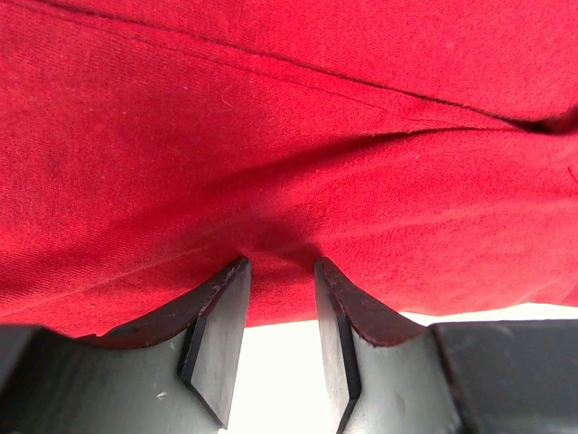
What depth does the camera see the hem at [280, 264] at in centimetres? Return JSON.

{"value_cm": 14.2}

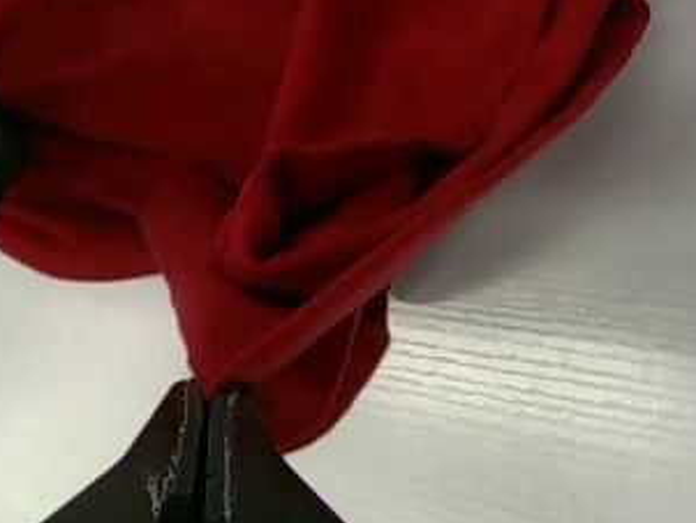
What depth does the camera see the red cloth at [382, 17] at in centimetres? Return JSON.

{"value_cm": 28.6}

